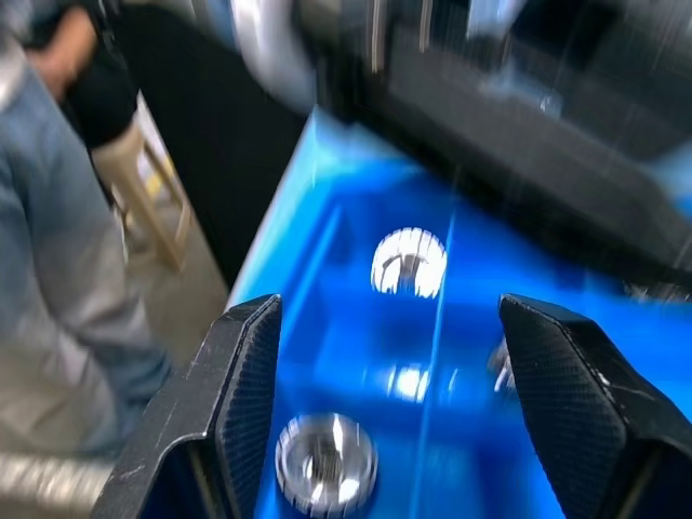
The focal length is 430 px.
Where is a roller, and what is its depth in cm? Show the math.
Location: (325, 464)
Opposite edges: (275, 466), (376, 466)
Span in the image = 376 − 275 = 101 px
Actual span ≈ 3.5 cm
Distance from the camera = focal length × actual span / span in the image = 430 × 3.5 / 101 = 14.9 cm
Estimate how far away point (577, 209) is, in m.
0.073
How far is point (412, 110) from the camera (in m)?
0.084
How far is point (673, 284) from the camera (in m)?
0.070
